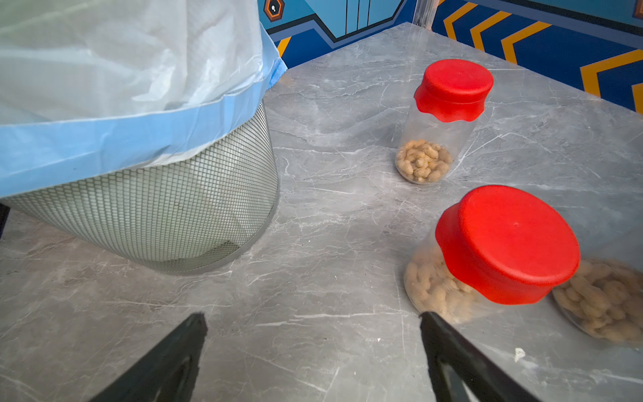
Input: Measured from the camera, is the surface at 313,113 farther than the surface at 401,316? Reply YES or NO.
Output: YES.
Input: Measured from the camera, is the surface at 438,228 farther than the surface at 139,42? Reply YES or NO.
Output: YES.
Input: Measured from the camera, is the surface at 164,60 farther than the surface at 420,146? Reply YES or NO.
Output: NO.
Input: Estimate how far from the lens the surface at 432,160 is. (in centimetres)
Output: About 28.7cm.
